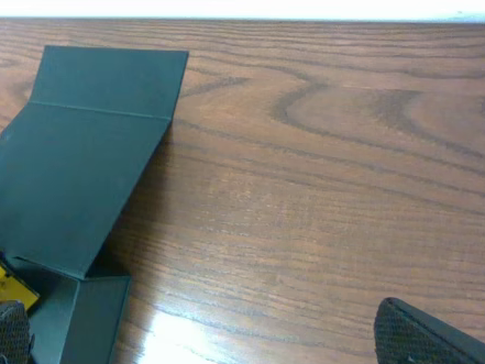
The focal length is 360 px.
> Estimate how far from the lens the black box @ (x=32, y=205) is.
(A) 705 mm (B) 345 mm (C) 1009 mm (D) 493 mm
(B)
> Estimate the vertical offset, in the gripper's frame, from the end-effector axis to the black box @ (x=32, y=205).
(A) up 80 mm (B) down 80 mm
(B)
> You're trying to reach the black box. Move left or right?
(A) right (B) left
(B)
